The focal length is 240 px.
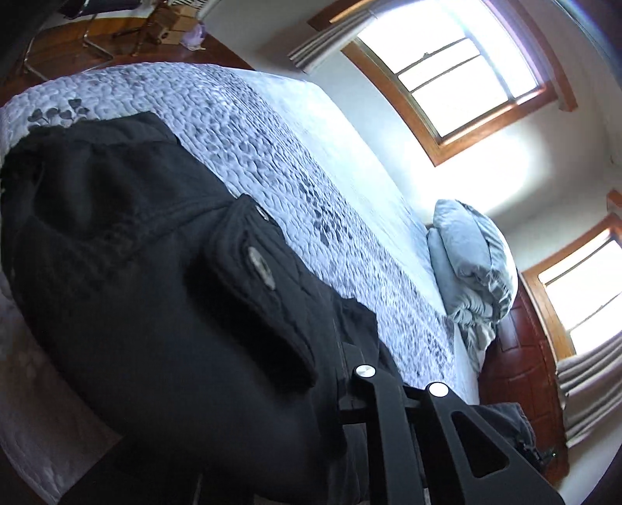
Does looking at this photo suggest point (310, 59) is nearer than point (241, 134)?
No

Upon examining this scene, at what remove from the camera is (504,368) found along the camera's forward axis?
3.401 ft

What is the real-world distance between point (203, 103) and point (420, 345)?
762 mm

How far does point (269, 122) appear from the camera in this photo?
0.476 metres

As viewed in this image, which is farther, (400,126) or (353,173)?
(400,126)

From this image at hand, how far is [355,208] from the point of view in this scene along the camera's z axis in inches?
26.79

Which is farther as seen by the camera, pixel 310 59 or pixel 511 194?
pixel 511 194

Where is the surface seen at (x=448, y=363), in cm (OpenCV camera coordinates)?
(50.7, 36.3, 72.5)

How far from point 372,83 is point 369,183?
1208 mm

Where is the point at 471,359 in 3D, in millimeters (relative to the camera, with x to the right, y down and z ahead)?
(913, 534, 1057)

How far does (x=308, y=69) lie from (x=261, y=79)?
1101mm

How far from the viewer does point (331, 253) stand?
1.423 ft

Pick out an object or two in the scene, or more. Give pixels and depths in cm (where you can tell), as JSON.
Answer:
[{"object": "grey quilted bedspread", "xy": [272, 155], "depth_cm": 41.6}, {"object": "snap-button flap pocket", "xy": [261, 268]}, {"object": "dark wooden headboard", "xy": [517, 369]}]

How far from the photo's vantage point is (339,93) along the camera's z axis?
152.0 cm

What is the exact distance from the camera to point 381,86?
4.695ft

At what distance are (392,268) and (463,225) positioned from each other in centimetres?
81.8

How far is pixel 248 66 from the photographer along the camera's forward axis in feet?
4.745

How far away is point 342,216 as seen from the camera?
22.00 inches
